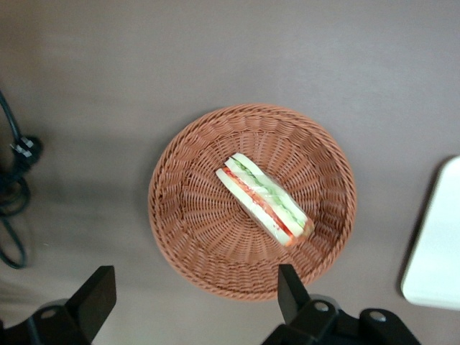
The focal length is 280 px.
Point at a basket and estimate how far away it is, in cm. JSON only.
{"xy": [179, 231], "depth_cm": 43.3}
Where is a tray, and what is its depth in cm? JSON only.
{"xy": [435, 244], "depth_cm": 46.5}
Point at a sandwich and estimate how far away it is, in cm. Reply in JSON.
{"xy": [261, 200], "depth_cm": 34.9}
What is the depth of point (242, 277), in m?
0.45
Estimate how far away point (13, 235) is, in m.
0.46
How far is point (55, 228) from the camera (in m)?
0.46
